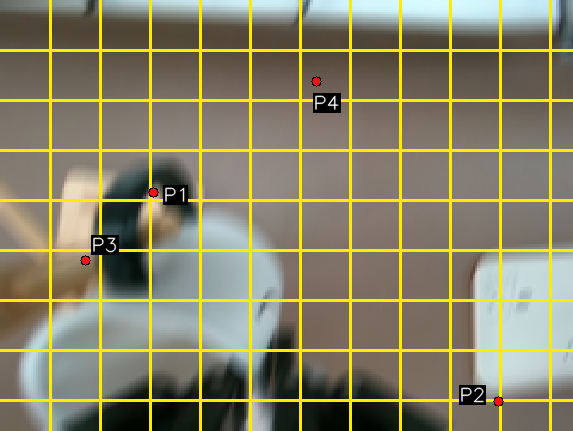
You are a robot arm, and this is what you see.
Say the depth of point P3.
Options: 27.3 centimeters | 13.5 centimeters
13.5 centimeters
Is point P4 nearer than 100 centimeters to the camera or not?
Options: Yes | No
Yes
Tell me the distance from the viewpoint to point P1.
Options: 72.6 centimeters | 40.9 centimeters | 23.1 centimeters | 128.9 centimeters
40.9 centimeters
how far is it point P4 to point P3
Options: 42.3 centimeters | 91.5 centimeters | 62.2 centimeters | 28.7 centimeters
42.3 centimeters
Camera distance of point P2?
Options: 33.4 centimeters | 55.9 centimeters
55.9 centimeters
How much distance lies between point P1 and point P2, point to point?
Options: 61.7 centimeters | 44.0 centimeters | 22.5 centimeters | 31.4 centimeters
61.7 centimeters
